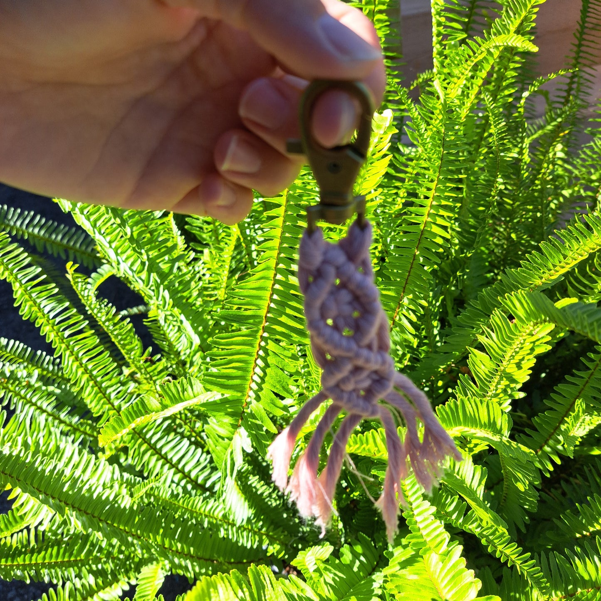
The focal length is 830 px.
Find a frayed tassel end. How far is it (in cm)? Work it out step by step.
Pixel: (430, 453)
Endpoints: (426, 491), (434, 416)
Span in pixels = √((434 − 426)² + (491 − 416)²) = 75 px
Physical span ≈ 2.3 cm
Distance = focal length × physical span ÷ span in pixels = 830 × 2.3 ÷ 75 = 25.5 cm
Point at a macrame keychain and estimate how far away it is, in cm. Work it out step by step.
Pixel: (350, 340)
Endpoints: (325, 80), (390, 538)
Span in pixels = √((390 − 325)² + (538 − 80)²) = 463 px
Physical span ≈ 12.8 cm
Distance = focal length × physical span ÷ span in pixels = 830 × 12.8 ÷ 463 = 22.9 cm
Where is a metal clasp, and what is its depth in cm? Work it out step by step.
Pixel: (336, 157)
Endpoints: (334, 80), (335, 222)
Span in pixels = √((335 − 334)² + (222 − 80)²) = 142 px
Physical span ≈ 3.9 cm
Distance = focal length × physical span ÷ span in pixels = 830 × 3.9 ÷ 142 = 22.8 cm
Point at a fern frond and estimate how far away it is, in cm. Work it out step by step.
Pixel: (117, 331)
Endpoints: (67, 265), (155, 389)
Span in pixels = √((155 − 67)² + (389 − 265)²) = 152 px
Physical span ≈ 8.3 cm
Distance = focal length × physical span ÷ span in pixels = 830 × 8.3 ÷ 152 = 45.3 cm
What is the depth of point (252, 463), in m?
0.45
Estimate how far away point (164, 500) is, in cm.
39.0
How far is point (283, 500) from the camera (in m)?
0.44
